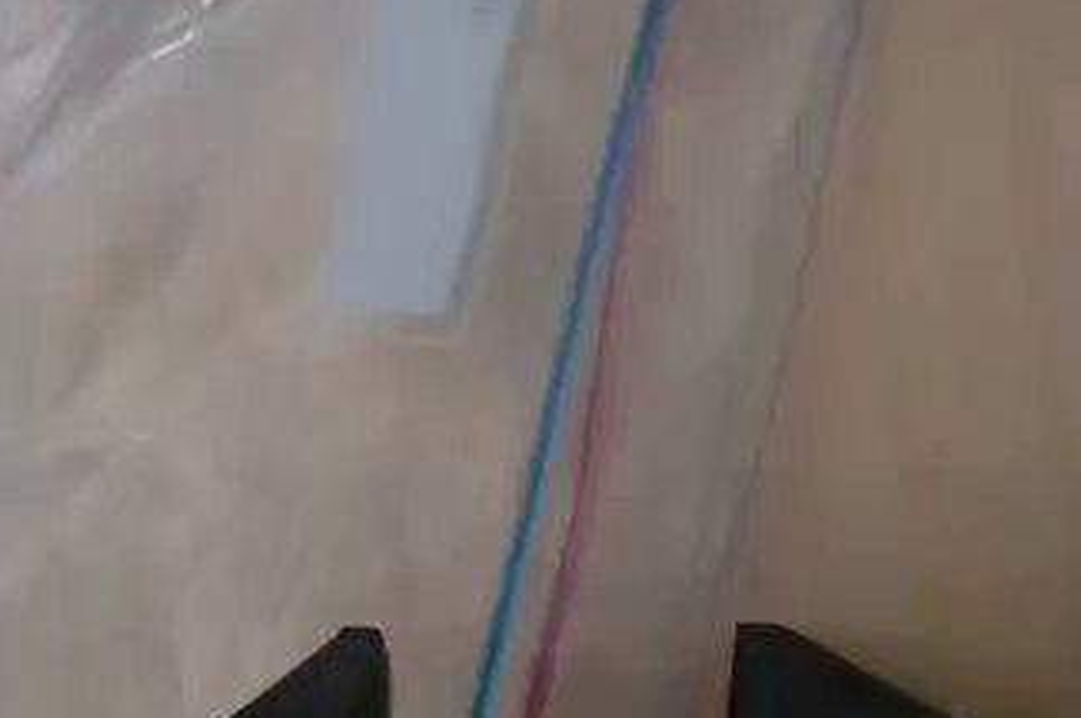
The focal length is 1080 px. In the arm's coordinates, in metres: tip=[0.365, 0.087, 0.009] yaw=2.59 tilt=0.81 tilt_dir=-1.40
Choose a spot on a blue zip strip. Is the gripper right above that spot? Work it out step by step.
Blue zip strip: at (653, 14)
Where the gripper would land: (617, 675)
Offset right in the picture ≈ 0.010 m
Offset up in the picture ≈ 0.075 m
Picture right, in the arm's axes = (cos(yaw), sin(yaw)) = (cos(2.59), sin(2.59)) = (-0.852, 0.524)
Picture up, in the arm's axes = (-sin(yaw), cos(yaw)) = (-0.524, -0.852)
Move = offset right * picture right + offset up * picture up = 0.010 * (-0.852, 0.524) + 0.075 * (-0.524, -0.852) = (-0.048, -0.059) m
Target = tip + move = (0.365, 0.087) + (-0.048, -0.059) = (0.317, 0.028) m
Length of the move = sqrt((-0.048)^2 + (-0.059)^2) = 0.076 m
Lined up (within 0.02 m)? 0.076 >= 0.02, so no
